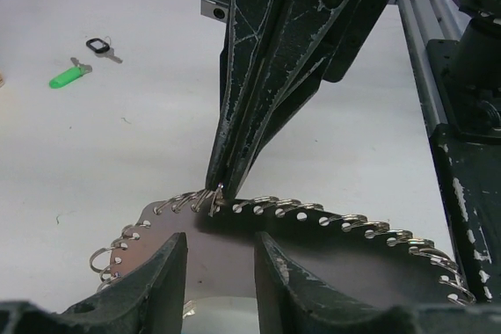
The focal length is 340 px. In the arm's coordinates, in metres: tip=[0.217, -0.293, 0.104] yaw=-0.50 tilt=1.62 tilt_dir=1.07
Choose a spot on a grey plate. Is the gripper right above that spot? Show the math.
Grey plate: pixel (228, 257)
Spot straight below the gripper: (226, 279)
Gap right in the picture: about 0.002 m
Gap up in the picture: about 0.007 m
Picture right, in the arm's axes = (cos(yaw), sin(yaw)) = (cos(-0.50), sin(-0.50)) = (0.878, -0.479)
Picture up, in the arm's axes = (-sin(yaw), cos(yaw)) = (0.479, 0.878)
Move = gap right * picture right + gap up * picture up = 0.002 * (0.878, -0.479) + 0.007 * (0.479, 0.878) = (0.005, 0.005) m
Target = tip + move = (0.217, -0.293) + (0.005, 0.005) = (0.222, -0.288) m
Length of the move = sqrt(0.005^2 + 0.005^2) = 0.007 m
Lined up (within 0.02 m)? 0.007 < 0.02, so yes
